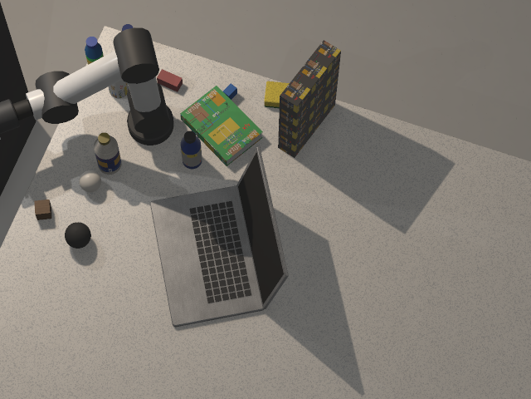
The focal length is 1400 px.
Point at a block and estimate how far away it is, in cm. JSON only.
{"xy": [169, 80], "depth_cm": 373.2}
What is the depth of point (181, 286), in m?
3.52
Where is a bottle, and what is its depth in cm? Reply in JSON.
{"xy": [107, 154], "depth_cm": 355.1}
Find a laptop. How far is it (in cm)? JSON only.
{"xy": [220, 249], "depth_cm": 355.7}
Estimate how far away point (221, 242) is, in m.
3.56
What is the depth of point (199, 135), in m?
3.68
